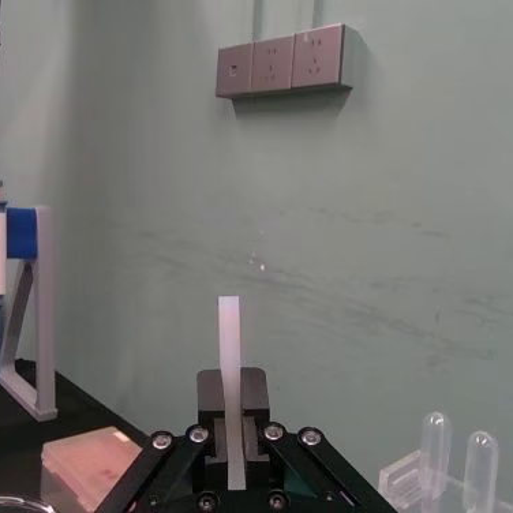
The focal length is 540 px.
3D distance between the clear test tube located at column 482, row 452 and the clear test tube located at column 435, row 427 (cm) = 2
